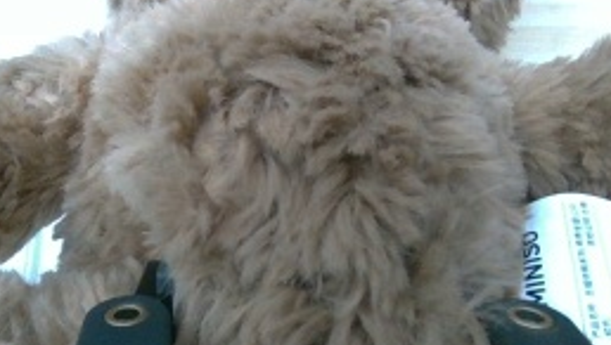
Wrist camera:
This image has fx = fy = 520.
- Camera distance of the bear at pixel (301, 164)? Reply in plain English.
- That's 8.2 centimeters.
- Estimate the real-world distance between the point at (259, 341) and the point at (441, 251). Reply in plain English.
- Just about 3.1 centimeters.
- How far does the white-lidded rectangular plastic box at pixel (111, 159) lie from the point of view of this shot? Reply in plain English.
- I can't spot any white-lidded rectangular plastic box.
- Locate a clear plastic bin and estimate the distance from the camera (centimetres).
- No clear plastic bin in view, so I can't say.
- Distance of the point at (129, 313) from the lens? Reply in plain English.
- The depth is 7.6 centimeters.
